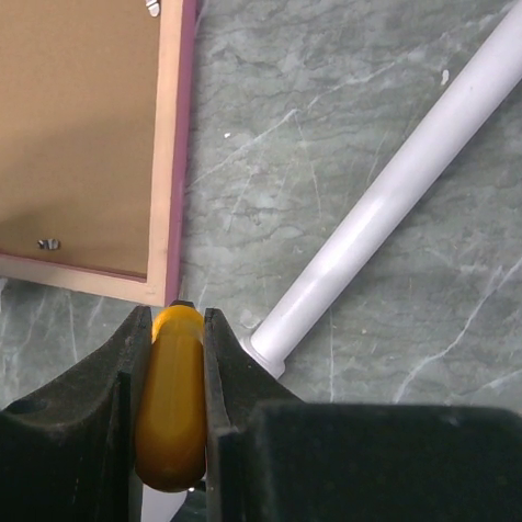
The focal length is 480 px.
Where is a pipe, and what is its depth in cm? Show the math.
Position in the image: (388, 195)
Opposite edges: (395, 155), (431, 185)
Size in pixels = √((431 - 395)² + (185 - 155)²) = 47 px
True size ≈ 2.5 cm
Depth = focal length × true size / size in pixels = 480 × 2.5 / 47 = 25.5 cm
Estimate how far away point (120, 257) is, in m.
0.349
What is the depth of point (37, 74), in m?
0.360
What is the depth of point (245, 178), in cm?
31.3
